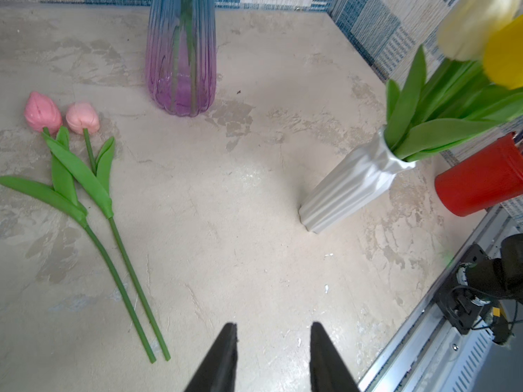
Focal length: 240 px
Pushing the white vase from its left side in the image, would it travel toward the edge or the middle of the photo?

The edge.

Rotating the image by a half turn, which half holds the white vase, right or left?

Left.

